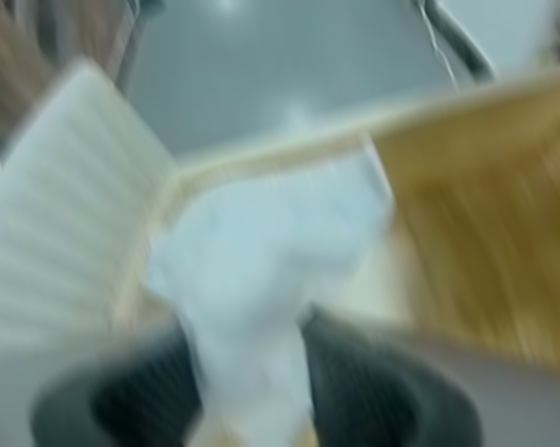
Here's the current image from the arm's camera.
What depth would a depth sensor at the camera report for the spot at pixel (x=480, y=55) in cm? That's 77.4 centimetres.
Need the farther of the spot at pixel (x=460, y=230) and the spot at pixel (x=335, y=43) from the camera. The spot at pixel (x=335, y=43) is further away.
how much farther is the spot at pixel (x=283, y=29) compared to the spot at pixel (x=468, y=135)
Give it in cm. Approximately 92.9 centimetres.
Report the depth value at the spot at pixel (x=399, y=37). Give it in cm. Depth: 97.1 centimetres.
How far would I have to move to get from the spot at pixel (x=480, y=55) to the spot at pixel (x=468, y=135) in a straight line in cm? Just about 92.6 centimetres.
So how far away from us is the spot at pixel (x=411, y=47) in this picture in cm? Depth: 94.3 centimetres.
